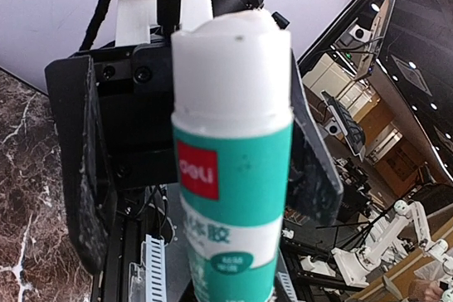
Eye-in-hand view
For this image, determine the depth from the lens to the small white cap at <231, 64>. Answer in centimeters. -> 4.7 cm.
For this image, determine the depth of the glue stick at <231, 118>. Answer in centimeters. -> 5.0 cm.
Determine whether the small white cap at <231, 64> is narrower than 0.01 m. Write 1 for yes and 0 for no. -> 0
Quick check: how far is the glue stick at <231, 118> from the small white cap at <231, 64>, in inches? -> 0.4 in.
